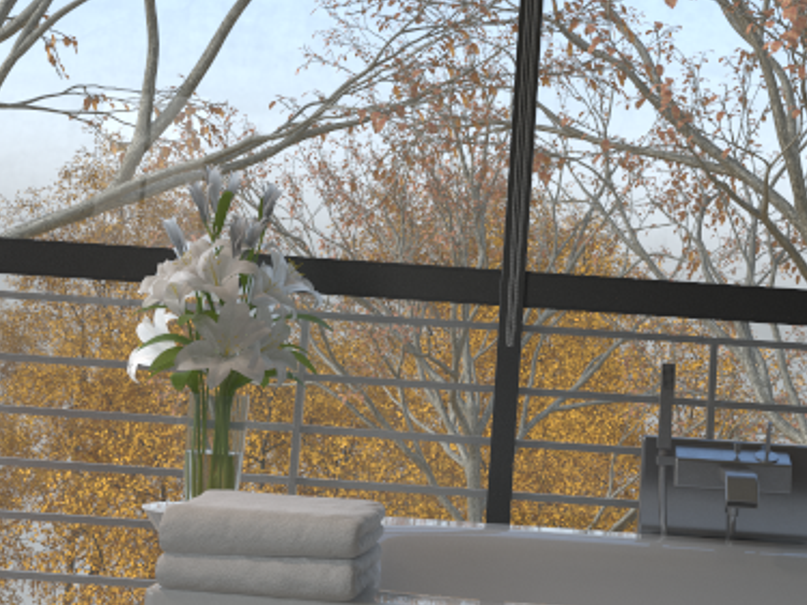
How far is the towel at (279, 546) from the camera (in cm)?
309.0
